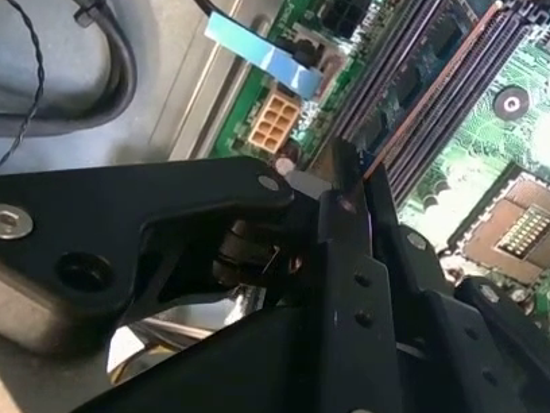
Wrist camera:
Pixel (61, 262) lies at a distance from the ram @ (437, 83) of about 0.124 m.
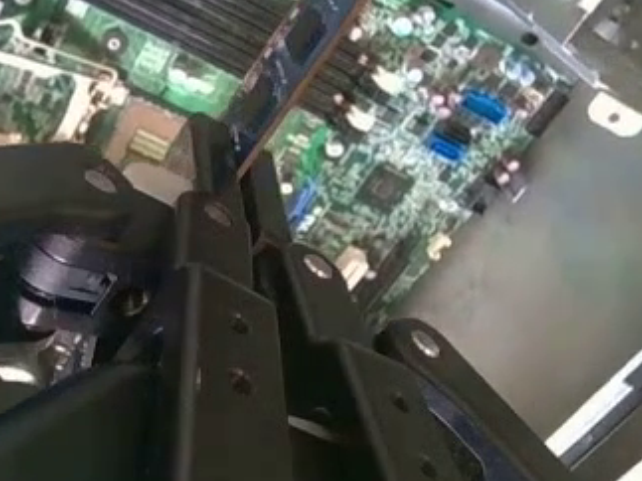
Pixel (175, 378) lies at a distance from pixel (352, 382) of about 0.023 m.
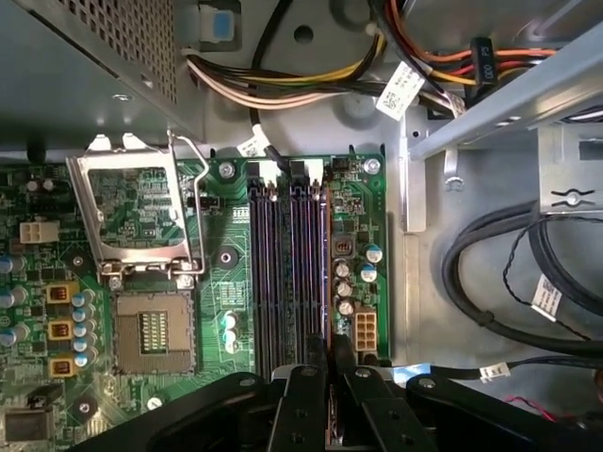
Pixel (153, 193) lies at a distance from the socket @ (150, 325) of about 0.066 m.
